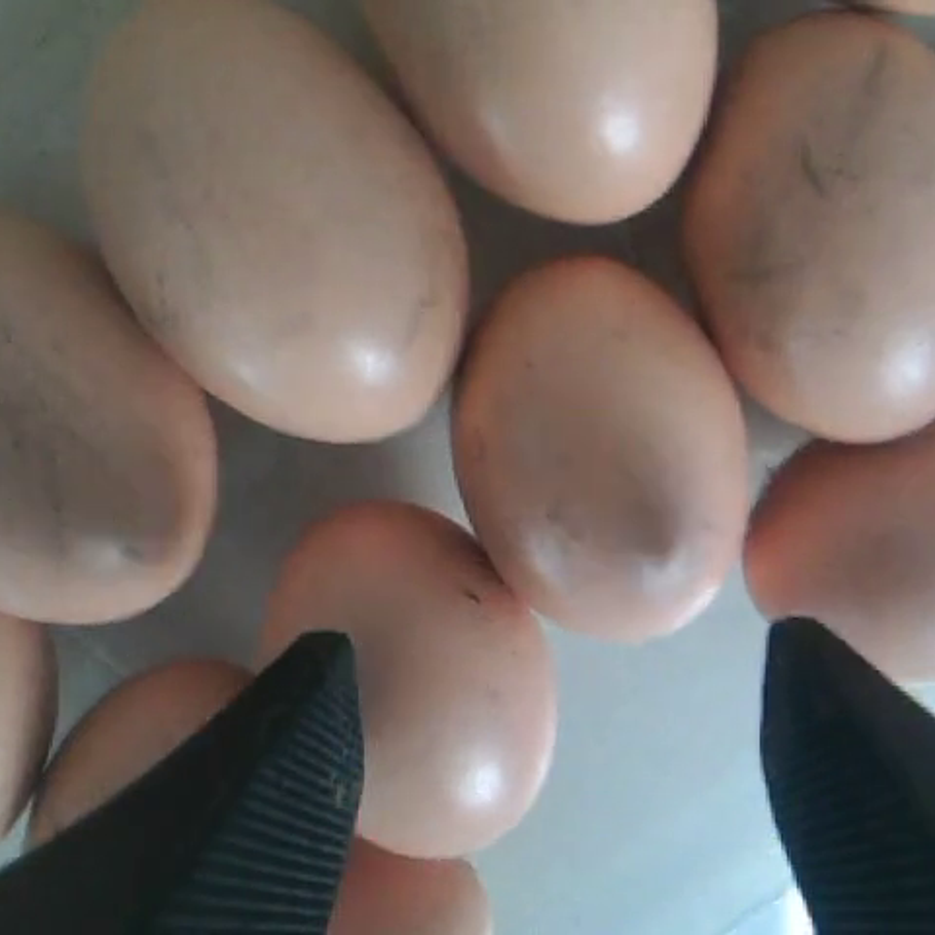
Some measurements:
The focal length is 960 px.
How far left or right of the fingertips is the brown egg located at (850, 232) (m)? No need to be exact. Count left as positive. -0.04
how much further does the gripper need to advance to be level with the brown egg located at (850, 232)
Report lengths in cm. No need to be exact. 2
